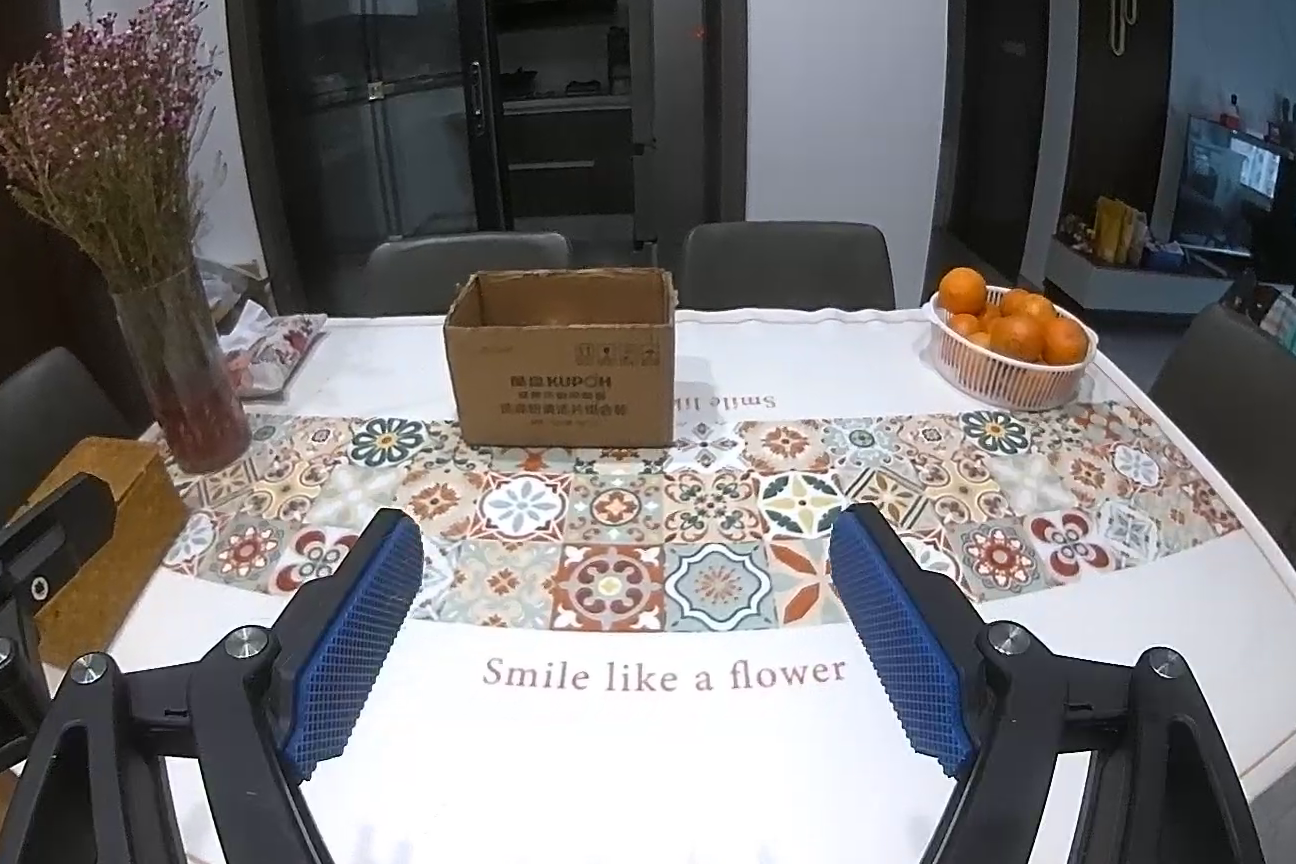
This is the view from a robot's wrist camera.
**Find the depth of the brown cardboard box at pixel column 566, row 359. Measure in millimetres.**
Its depth is about 610 millimetres.

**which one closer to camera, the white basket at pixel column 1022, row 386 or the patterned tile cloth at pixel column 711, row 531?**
Should be the patterned tile cloth.

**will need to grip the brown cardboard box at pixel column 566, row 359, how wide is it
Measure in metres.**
0.229 metres, roughly.

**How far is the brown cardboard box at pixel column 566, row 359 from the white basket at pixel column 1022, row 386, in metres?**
That's roughly 0.561 metres.

